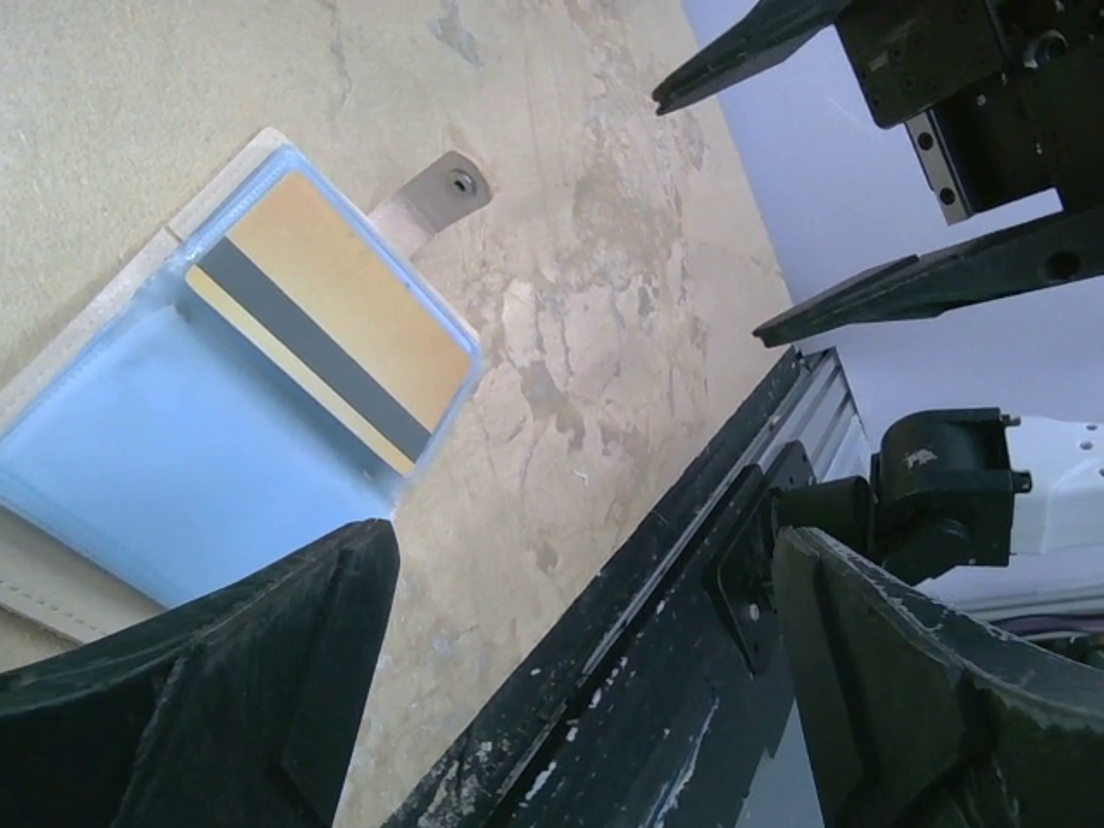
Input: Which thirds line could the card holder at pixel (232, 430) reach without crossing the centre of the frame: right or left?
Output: left
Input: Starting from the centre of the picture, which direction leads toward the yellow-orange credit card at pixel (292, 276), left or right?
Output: left
